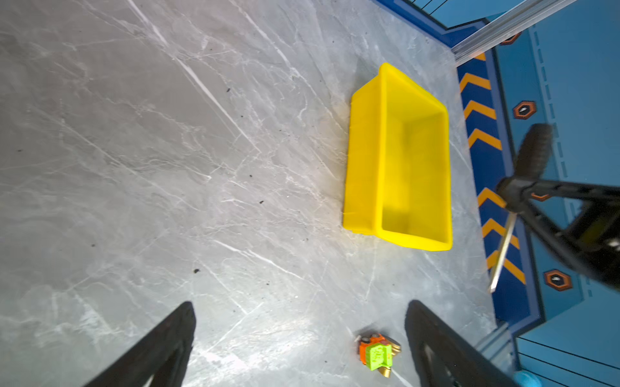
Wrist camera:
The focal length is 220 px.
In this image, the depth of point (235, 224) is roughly 253 mm.
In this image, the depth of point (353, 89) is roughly 381 mm.
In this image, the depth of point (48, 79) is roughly 189 mm.
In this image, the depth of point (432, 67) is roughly 534 mm.
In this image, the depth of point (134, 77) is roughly 221 mm.
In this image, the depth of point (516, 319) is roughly 563 mm.
